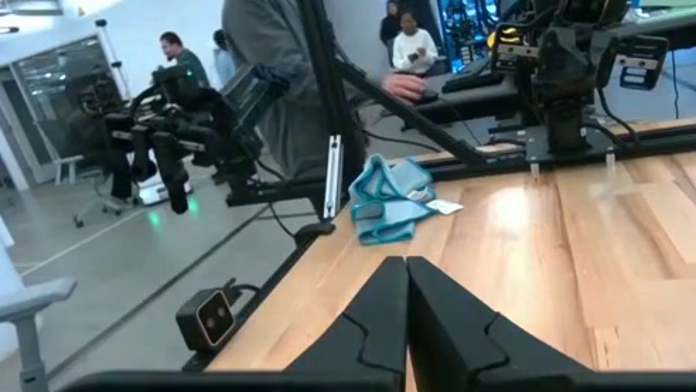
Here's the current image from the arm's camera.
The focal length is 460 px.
the spot at pixel (300, 272) camera range: 0.58 meters
point-to-point distance the spot at pixel (58, 17)–the spot at pixel (45, 120): 1.11 meters
the spot at pixel (101, 278) z-depth: 3.09 meters
front-most of the spot at pixel (64, 344), the spot at pixel (153, 241): The spot at pixel (64, 344)
the spot at pixel (58, 17) camera depth: 4.97 meters
camera range to the spot at pixel (45, 120): 5.11 meters
